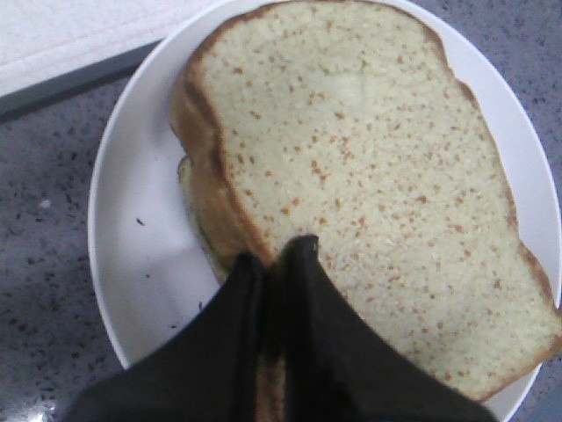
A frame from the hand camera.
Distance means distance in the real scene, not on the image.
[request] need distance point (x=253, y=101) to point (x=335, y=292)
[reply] 6 cm
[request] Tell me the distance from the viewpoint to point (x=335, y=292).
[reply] 10 cm
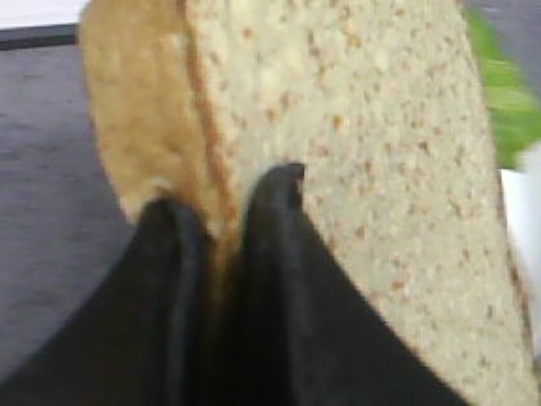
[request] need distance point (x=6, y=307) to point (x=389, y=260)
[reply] 19 cm
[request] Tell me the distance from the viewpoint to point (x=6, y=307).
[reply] 31 cm
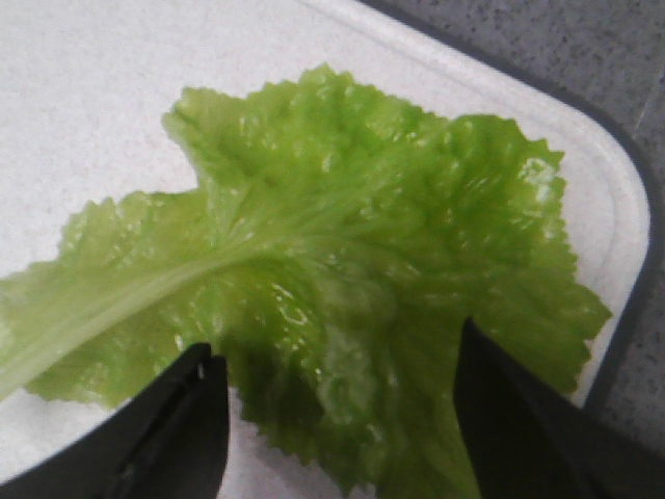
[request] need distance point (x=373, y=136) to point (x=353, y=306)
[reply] 5 cm
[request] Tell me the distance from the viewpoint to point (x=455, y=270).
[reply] 13 cm
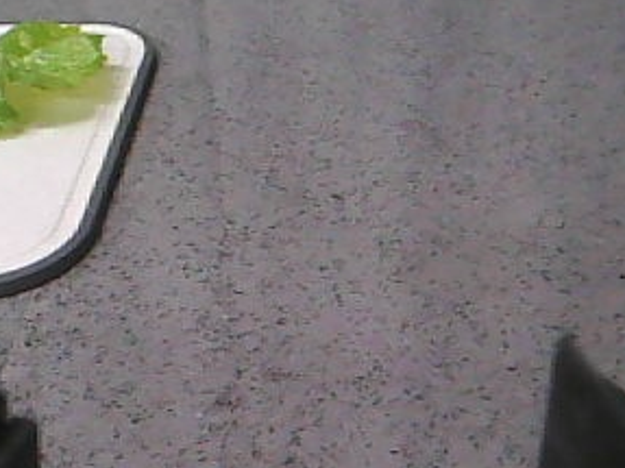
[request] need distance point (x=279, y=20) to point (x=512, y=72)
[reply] 15 cm
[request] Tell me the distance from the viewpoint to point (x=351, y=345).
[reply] 41 cm
